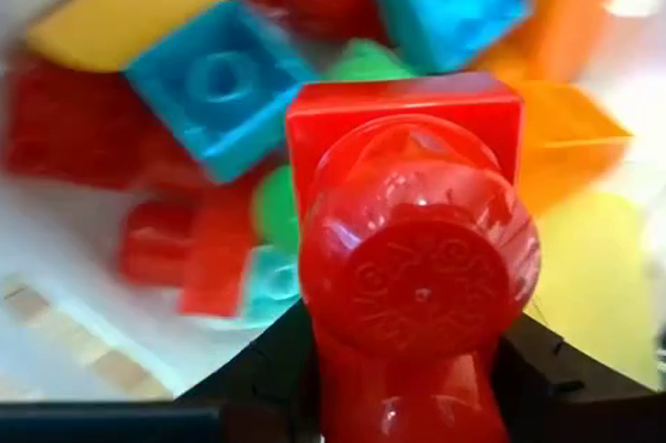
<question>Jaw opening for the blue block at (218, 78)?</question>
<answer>Around 3.7 cm.</answer>
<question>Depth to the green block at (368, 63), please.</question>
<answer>Around 12.6 cm.</answer>
